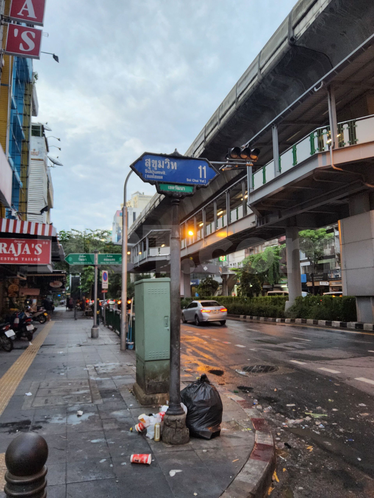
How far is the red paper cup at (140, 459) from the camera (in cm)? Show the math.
Endpoints: (130, 459), (151, 459)
Actual span ~ 21.1 cm
Span in the image = 151 - 130 = 21 px
Focal length ~ 360 px
Depth = focal length * actual span / span in the image = 360 * 21.1 / 21 = 361.7 cm
